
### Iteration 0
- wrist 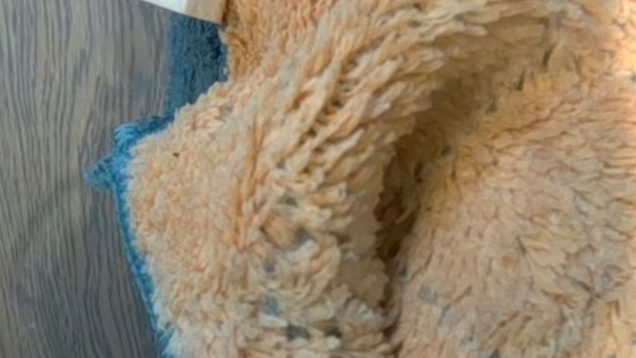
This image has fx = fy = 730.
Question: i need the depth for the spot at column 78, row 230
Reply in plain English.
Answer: I'd estimate 43cm.


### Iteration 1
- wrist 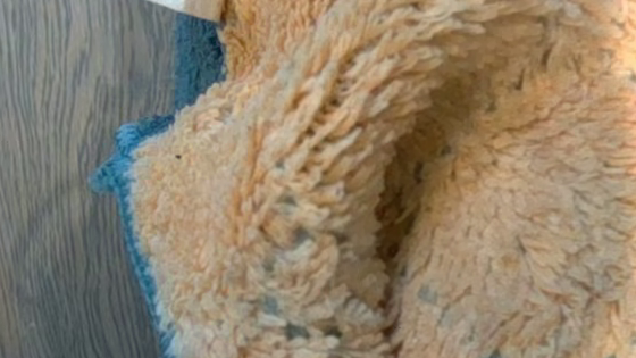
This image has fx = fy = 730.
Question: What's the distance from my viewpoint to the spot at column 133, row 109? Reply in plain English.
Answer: Roughly 41cm.

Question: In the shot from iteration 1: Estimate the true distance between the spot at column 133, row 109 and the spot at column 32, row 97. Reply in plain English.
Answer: I get 6cm.

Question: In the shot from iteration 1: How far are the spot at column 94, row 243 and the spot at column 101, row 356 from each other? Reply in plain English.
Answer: Roughly 8cm.

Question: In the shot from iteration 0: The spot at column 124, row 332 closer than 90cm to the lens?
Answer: yes

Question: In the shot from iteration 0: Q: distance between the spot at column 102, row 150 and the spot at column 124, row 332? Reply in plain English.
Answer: 12cm

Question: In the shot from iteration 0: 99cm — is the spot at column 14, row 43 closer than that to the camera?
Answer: yes

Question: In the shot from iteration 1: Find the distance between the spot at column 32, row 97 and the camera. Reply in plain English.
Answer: I'd estimate 41cm.

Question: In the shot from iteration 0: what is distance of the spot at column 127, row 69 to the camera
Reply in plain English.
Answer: It's roughly 40cm from the lens.

